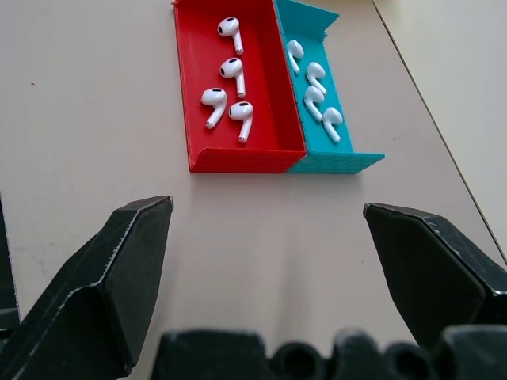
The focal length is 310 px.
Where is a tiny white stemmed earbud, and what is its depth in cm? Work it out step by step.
Location: (214, 96)
Opposite edges: (213, 89), (213, 127)
Size in pixels = 127 - 89 = 38 px
Real size: about 2.7 cm
Depth = focal length * real size / size in pixels = 310 * 2.7 / 38 = 22.0 cm
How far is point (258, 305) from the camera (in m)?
0.19
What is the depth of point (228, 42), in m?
0.26
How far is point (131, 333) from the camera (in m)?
0.07
